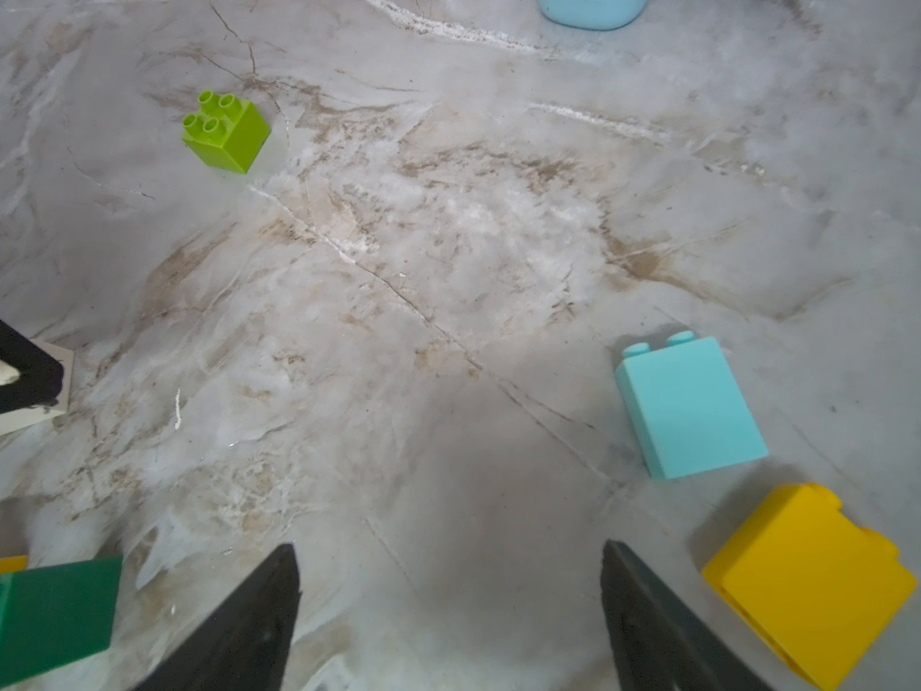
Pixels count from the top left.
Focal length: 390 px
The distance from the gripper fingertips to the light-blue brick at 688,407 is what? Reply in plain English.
Measured at the fingertips, my distance to the light-blue brick at 688,407 is 0.089 m.
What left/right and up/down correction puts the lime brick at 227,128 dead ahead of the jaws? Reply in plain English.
Lining the jaws up with the lime brick at 227,128 requires a translation of 0.124 m left and 0.091 m up.
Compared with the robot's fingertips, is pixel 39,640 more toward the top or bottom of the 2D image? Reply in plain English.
Pixel 39,640 is closer to the bottom edge than the robot's fingertips.
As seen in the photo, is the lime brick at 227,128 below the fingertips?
No.
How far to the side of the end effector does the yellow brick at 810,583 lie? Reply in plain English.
The left-right offset of the yellow brick at 810,583 with respect to the end effector is 0.099 m right.
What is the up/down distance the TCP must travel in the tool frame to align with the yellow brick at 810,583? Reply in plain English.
Looking through the wrist camera, the vertical separation between the gripper's forward line and the yellow brick at 810,583 is 0.016 m down.
